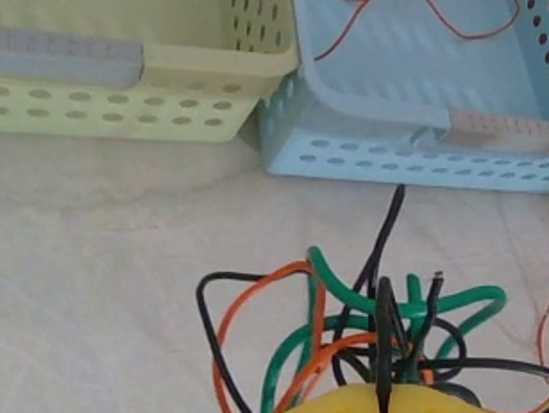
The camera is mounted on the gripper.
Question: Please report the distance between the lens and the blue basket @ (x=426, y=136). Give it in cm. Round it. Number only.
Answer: 30

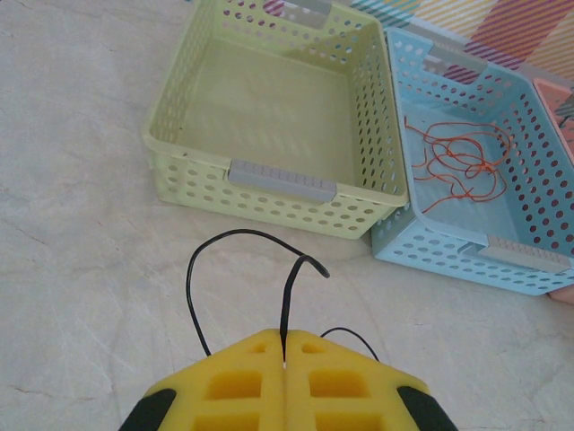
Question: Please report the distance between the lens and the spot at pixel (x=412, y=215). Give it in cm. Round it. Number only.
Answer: 27

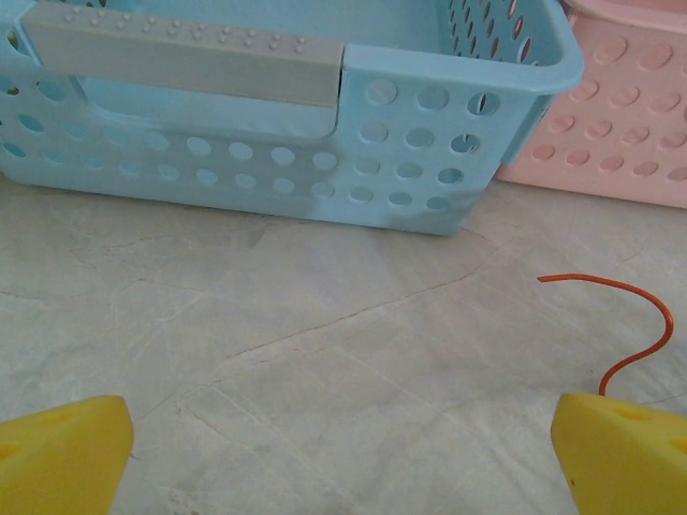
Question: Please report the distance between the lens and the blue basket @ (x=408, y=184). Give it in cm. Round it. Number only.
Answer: 15

